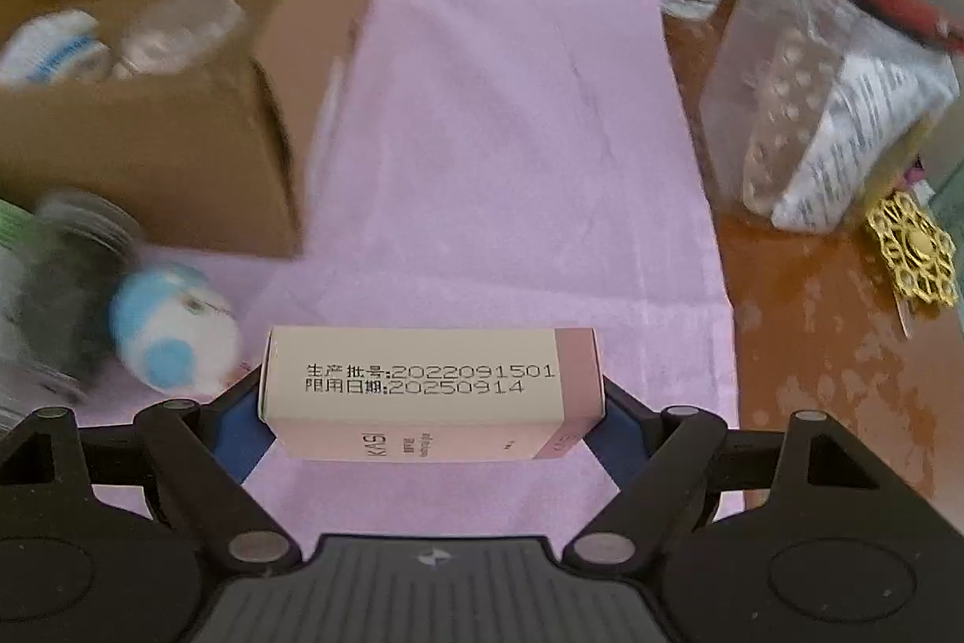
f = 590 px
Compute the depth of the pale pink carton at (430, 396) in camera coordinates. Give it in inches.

4.6in

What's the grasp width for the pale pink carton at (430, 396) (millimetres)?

29mm

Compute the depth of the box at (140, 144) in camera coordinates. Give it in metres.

0.182m

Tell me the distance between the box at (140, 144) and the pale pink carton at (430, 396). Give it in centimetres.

13.6cm

